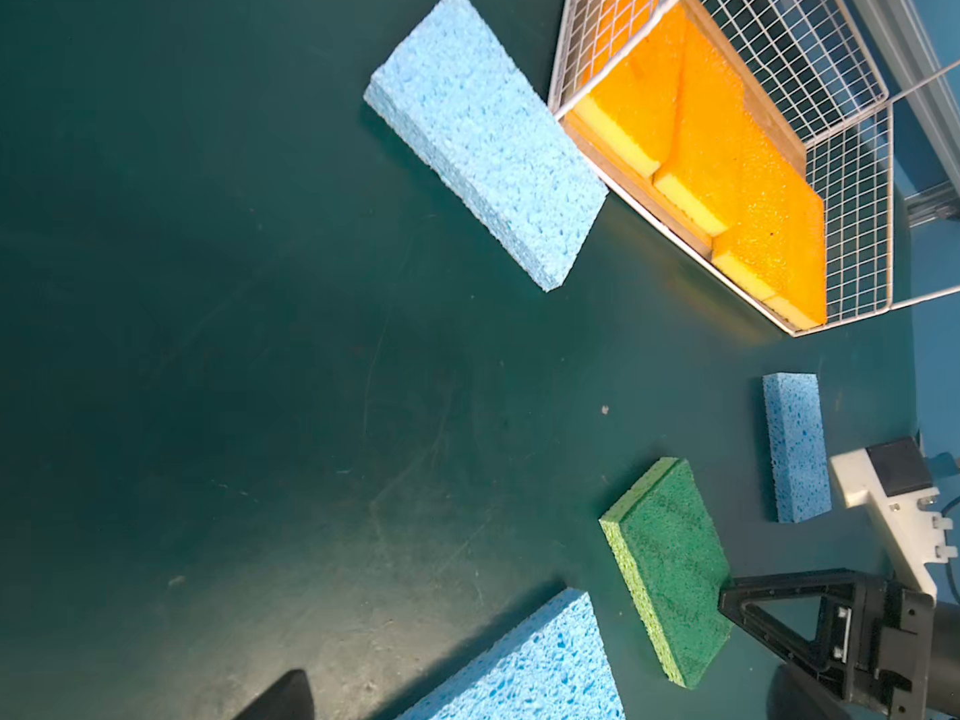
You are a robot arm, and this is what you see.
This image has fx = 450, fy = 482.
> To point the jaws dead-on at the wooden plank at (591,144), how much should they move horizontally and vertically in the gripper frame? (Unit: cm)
2.9 to the right and 9.8 up
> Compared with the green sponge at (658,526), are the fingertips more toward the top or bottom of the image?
bottom
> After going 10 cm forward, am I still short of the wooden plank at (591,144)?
yes
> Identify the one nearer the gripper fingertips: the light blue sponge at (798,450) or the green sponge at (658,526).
green sponge
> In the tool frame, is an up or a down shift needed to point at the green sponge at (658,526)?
down
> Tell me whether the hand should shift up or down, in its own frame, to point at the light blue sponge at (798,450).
down
